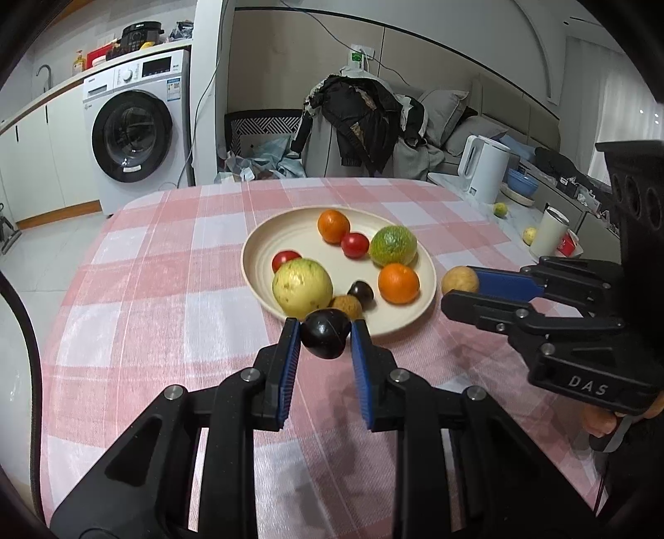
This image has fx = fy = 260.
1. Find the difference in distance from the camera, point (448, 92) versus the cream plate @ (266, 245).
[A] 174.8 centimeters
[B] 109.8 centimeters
[B]
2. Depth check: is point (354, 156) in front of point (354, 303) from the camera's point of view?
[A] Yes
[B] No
[B]
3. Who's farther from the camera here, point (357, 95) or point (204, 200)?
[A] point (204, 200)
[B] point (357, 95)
[B]
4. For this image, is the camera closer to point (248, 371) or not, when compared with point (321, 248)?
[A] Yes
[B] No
[A]
